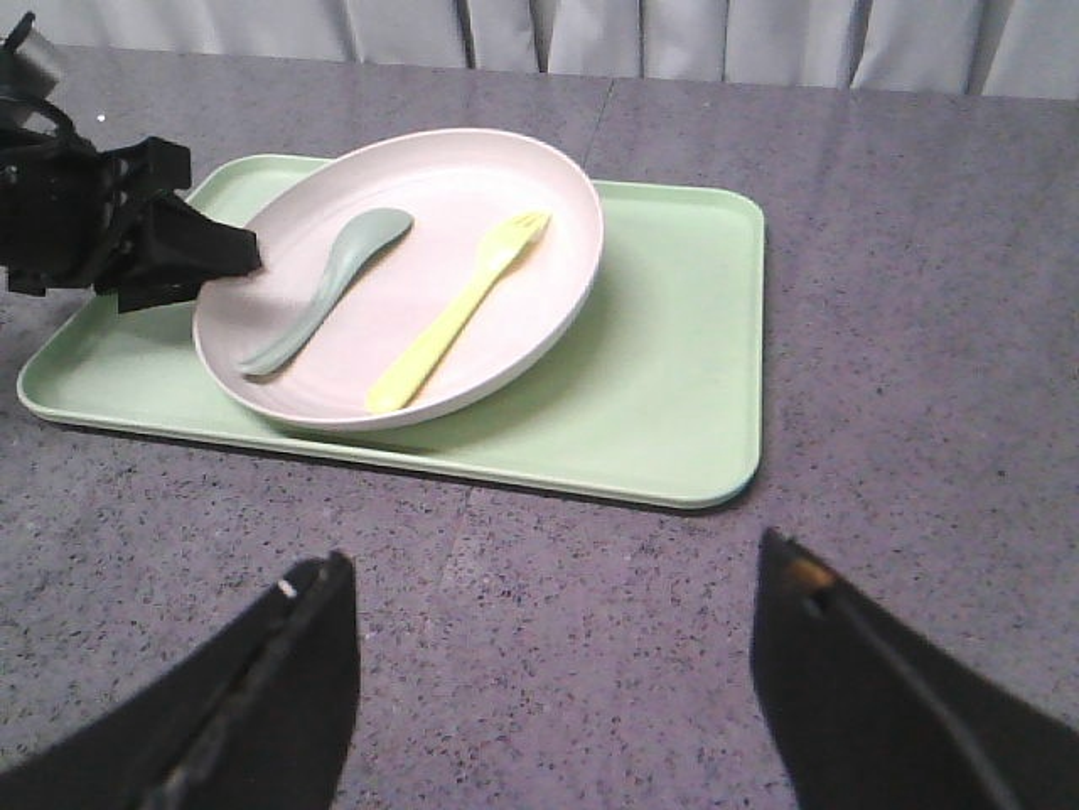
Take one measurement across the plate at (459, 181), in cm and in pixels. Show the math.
True size ≈ 23.3 cm
Opposite edges: (230, 396), (579, 168)
Size in pixels = √((579 - 230)² + (396 - 168)²) = 417 px
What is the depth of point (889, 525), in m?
0.362
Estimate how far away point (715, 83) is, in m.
0.701
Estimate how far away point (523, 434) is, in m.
0.406
